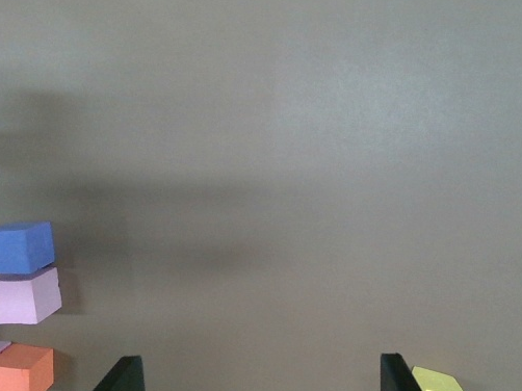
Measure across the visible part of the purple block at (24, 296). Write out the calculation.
Physical size ~ 6.6 cm
Endpoints: (21, 275), (29, 324)
Size in pixels = sqrt((29 - 21)**2 + (324 - 275)**2) = 50 px
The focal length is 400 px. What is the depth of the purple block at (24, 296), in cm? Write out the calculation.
Distance = focal length * physical size / size in pixels = 400 * 6.6 / 50 = 52.8 cm
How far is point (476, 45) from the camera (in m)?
0.512
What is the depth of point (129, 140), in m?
0.548
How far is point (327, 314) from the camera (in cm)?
58.6
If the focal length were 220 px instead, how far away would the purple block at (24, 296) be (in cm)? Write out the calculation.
Distance = focal length * physical size / size in pixels = 220 * 6.6 / 50 = 29.0 cm
